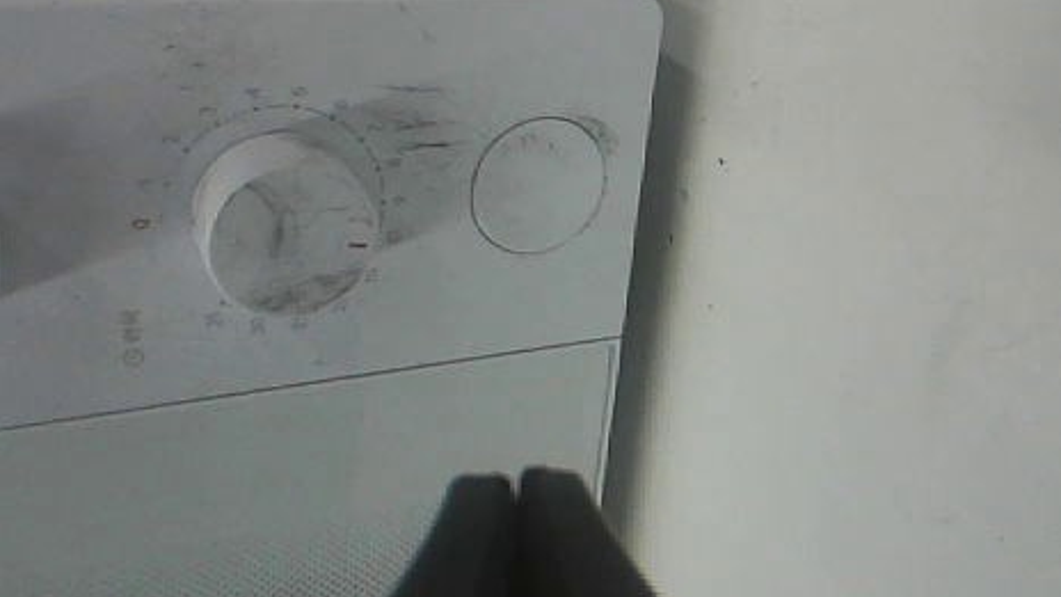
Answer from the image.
Sorting detections by x descending, would the dial located at (284, 211) come after or before an object sitting exactly at the image centre?
A: after
B: before
Answer: A: after
Suppose a tracker confused the two and placed the dial located at (284, 211) at the round button located at (543, 177)'s location. In the image, is its error toward the right or left?
A: left
B: right
Answer: B: right
